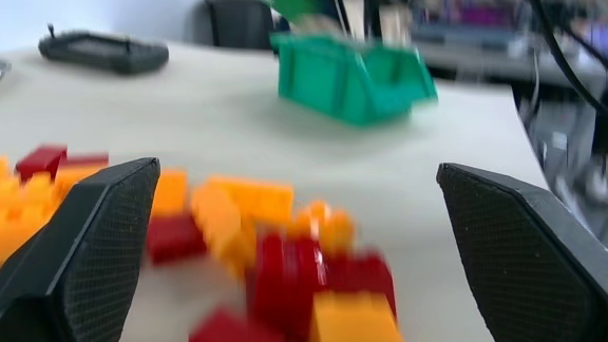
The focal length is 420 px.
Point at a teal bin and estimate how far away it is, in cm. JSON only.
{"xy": [362, 84], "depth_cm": 44.1}
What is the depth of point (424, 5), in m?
0.300
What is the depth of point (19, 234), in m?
0.192
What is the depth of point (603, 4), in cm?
28.6
